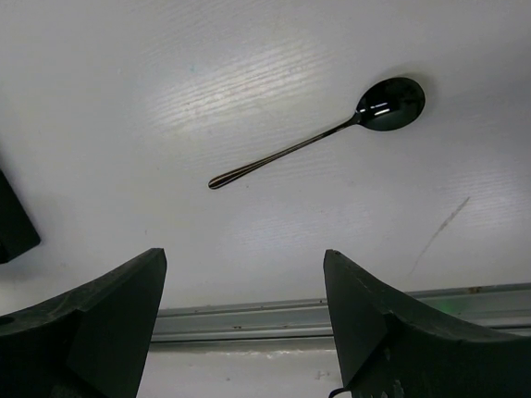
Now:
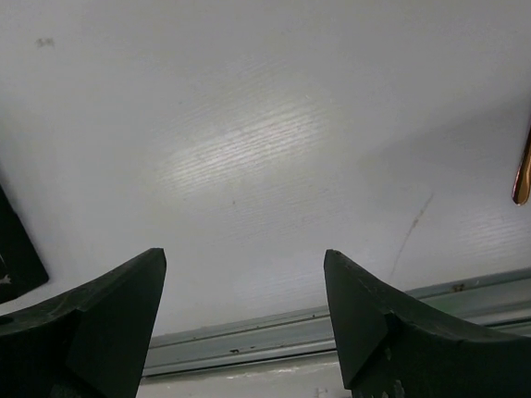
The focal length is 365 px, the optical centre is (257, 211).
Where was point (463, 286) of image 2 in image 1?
[480, 288]
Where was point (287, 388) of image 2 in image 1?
[288, 366]
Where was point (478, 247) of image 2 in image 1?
[506, 255]
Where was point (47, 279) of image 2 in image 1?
[39, 241]
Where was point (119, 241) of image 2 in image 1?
[118, 212]
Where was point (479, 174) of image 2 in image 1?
[524, 182]
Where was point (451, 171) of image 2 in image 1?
[493, 176]
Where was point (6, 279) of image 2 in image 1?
out of view
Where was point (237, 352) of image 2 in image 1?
[239, 328]
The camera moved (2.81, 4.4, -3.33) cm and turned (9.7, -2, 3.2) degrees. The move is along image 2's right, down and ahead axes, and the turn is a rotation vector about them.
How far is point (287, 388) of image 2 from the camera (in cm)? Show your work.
In image 1: (288, 366)
Lens distortion: small
Corrected for the turn = (288, 366) rotated by (-9.7, 2, -3.2) degrees = (316, 444)
Parallax in y = 444 - 388 = 56 px
Pixels from centre = 444 - 211 = 233 px
Depth = (focal length · move down - pixels from centre · move ahead) / parallax = (365 · 4.4 - 233 · (-3.33)) / 56 = (1606 - (-775.89)) / 56 = 2381.89 / 56 = 42.5 cm
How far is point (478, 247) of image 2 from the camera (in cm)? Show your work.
In image 1: (506, 255)
Lens distortion: small
Corrected for the turn = (506, 255) rotated by (-9.7, 2, -3.2) degrees = (538, 306)
Parallax in x = 538 - 478 = 60 px
Pixels from centre = 538 - 257 = 281 px
Depth = (focal length · move right - pixels from centre · move ahead) / parallax = (365 · 2.81 - 281 · (-3.33)) / 60 = (1025.65 - (-935.73)) / 60 = 1961.38 / 60 = 32.7 cm
